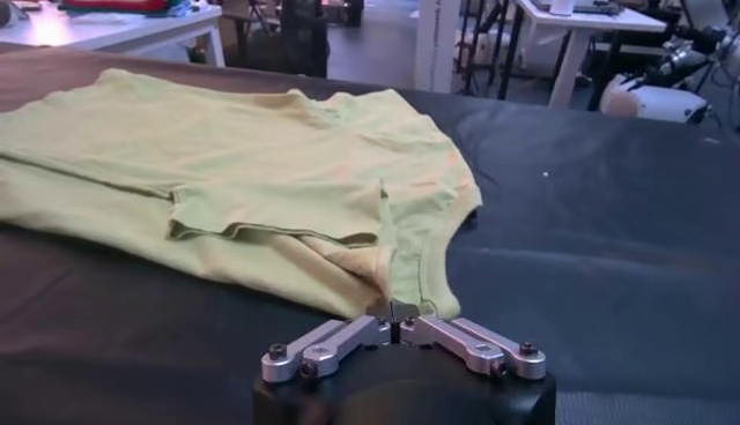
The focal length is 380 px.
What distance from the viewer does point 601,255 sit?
0.302m

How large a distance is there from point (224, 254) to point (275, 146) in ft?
0.619

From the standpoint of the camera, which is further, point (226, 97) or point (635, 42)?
point (635, 42)

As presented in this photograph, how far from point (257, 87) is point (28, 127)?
0.284 m

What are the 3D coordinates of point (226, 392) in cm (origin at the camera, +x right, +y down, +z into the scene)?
(-7.9, 9.4, 20.5)

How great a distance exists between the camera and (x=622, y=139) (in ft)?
1.568

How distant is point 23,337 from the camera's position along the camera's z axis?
22.8 centimetres

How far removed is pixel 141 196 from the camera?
1.125ft

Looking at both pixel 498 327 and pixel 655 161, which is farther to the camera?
pixel 655 161

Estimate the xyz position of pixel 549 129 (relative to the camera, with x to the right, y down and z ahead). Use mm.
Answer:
(230, -115, 490)

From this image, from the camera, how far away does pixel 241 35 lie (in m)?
1.793

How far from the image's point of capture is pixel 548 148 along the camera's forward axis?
448 mm

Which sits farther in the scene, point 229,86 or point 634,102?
point 634,102

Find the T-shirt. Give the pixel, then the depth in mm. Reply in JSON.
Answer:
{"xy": [231, 173], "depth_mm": 380}

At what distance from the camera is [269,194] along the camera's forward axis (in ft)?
1.093

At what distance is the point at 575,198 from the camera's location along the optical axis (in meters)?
0.366

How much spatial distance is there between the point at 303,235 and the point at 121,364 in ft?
0.447

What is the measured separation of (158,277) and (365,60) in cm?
371.5
